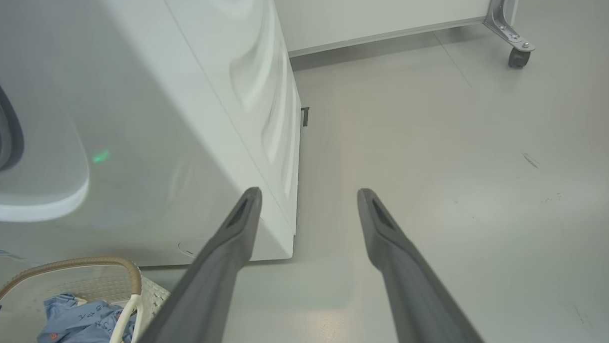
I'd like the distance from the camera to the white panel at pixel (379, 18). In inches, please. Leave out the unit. 25.6
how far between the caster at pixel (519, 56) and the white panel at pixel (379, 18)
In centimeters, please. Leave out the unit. 35.0
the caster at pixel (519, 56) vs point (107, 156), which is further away caster at pixel (519, 56)
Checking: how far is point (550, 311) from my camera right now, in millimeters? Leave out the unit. 301
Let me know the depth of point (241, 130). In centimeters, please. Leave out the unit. 25.4
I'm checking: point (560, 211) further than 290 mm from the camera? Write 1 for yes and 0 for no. 1
